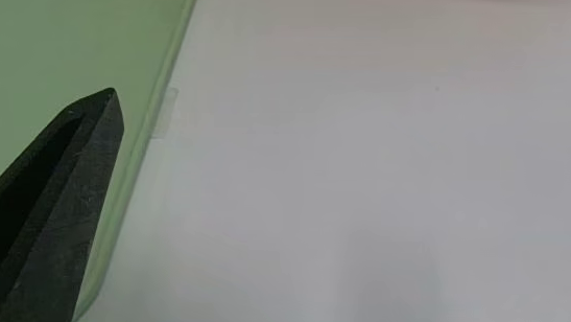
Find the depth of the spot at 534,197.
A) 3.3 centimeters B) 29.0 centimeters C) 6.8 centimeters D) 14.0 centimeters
B)
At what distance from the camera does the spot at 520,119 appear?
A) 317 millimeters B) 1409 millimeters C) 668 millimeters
A)
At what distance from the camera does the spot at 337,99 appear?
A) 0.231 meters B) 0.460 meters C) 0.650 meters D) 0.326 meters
D)
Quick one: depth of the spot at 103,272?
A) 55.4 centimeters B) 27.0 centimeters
B)
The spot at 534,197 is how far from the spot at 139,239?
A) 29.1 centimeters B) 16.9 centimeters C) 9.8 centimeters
B)
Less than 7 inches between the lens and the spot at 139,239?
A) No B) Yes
A)
